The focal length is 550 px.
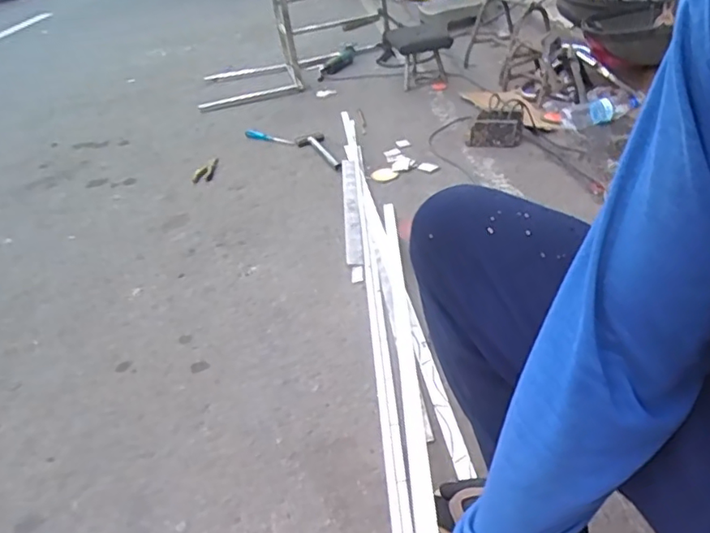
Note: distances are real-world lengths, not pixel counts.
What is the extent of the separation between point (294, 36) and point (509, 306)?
2308 millimetres

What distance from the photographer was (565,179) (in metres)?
1.48

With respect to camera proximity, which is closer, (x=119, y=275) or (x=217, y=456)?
(x=217, y=456)

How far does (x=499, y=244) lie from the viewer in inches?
18.71

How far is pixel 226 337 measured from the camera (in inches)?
43.24

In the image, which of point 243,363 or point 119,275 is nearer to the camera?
point 243,363

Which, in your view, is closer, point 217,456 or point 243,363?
point 217,456

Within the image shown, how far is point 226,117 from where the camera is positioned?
2072 millimetres

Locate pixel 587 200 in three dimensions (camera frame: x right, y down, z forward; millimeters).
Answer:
(586, -166, 1362)

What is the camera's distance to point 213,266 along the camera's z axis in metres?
1.30

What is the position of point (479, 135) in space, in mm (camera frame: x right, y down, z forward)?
(373, -390, 1629)

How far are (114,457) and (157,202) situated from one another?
85.8 centimetres

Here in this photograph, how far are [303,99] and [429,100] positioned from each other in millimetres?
519

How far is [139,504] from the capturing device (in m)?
0.81

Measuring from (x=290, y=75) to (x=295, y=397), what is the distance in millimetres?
1821

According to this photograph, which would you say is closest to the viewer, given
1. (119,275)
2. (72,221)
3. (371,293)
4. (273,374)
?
(273,374)

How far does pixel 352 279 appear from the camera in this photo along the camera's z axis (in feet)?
3.94

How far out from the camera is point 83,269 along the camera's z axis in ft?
4.45

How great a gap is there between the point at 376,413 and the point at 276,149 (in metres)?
1.15

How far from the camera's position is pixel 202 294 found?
3.974ft

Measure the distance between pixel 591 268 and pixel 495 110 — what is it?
1.44 m

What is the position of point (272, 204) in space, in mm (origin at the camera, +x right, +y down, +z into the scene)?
(-218, -165, 1486)

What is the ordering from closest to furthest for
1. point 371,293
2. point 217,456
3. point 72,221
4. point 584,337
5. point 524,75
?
point 584,337 < point 217,456 < point 371,293 < point 72,221 < point 524,75
